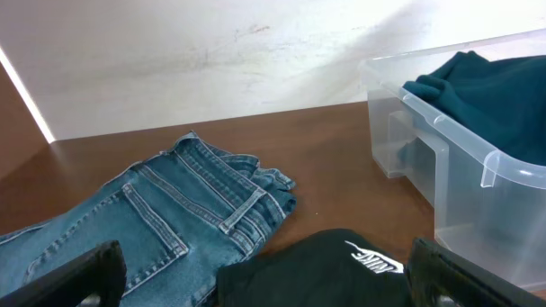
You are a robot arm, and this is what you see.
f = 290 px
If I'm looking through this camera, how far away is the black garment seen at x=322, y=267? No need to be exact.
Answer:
Around 233 mm
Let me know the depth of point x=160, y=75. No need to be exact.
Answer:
Around 597 mm
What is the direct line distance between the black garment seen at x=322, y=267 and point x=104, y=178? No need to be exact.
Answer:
Around 423 mm
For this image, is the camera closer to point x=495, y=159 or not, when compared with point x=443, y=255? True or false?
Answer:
False
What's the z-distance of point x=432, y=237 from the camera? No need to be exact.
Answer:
Around 296 mm
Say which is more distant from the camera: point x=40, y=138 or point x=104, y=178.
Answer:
Point x=40, y=138
